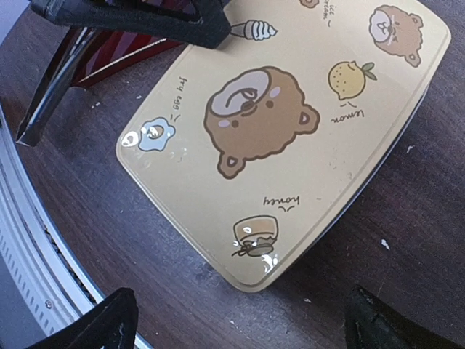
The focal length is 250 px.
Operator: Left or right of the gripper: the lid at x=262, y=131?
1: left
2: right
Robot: 2
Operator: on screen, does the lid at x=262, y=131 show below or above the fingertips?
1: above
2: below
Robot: 1
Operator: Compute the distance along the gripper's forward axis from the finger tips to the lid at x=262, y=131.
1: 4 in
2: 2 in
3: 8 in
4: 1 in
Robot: 2
